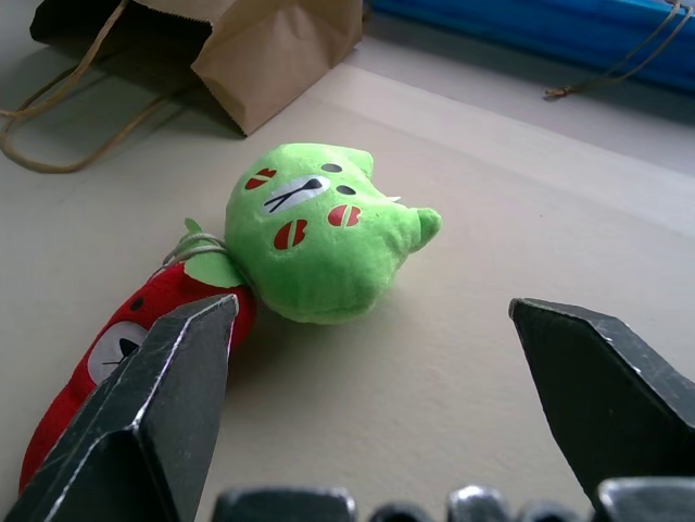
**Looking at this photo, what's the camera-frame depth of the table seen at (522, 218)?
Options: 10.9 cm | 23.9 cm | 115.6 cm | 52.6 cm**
23.9 cm

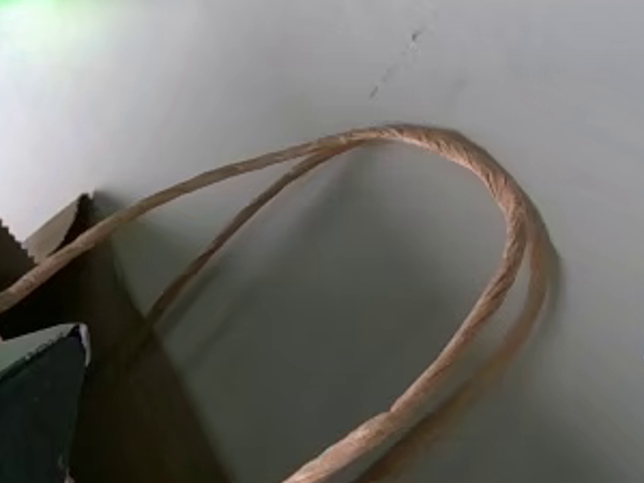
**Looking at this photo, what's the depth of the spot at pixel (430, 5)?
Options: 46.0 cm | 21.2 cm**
21.2 cm

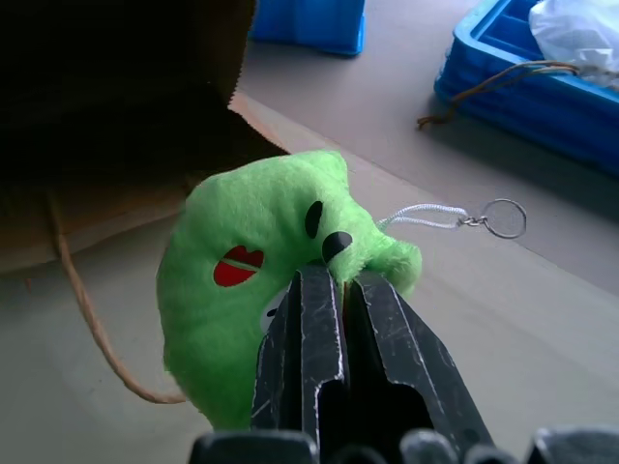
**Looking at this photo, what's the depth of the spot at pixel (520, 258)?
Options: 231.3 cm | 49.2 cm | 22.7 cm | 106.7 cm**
22.7 cm

